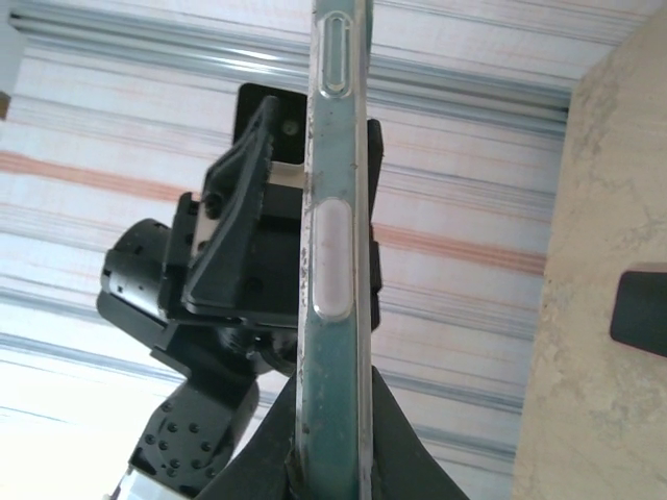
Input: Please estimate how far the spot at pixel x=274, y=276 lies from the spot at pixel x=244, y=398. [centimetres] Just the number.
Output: 14.4
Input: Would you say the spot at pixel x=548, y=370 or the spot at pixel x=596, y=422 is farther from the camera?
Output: spot at pixel x=548, y=370
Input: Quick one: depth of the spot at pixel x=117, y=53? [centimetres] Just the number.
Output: 71.9
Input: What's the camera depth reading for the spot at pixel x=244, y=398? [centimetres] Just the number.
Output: 27.4
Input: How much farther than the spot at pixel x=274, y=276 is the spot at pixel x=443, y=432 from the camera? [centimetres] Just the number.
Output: 47.8
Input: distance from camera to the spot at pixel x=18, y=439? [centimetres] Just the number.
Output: 66.7
